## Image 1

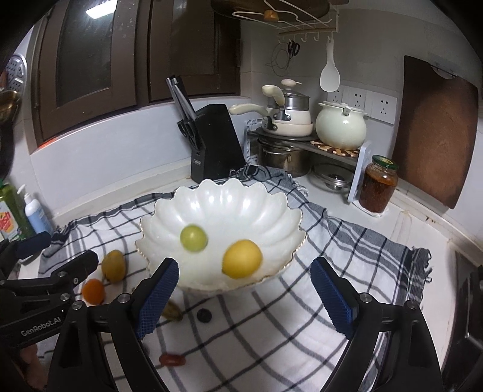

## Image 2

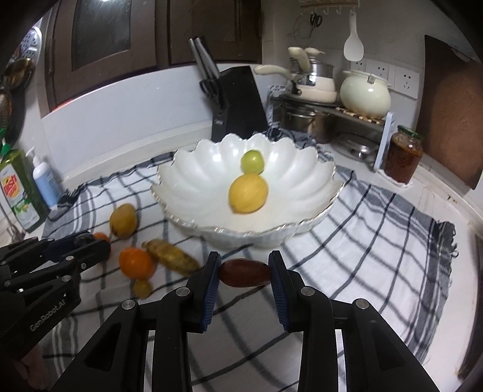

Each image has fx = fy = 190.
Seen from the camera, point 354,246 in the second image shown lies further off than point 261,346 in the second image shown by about 90 mm.
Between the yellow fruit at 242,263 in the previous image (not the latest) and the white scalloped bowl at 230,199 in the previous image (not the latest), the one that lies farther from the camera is the white scalloped bowl.
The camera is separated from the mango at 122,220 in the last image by 237 mm.
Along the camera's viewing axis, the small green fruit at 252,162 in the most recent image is 345 mm out.
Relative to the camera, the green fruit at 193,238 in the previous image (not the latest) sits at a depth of 311 mm.
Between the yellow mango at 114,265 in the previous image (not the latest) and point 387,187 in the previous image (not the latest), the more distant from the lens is point 387,187 in the previous image (not the latest).
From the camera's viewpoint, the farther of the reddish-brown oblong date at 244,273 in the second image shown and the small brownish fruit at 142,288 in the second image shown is the small brownish fruit.
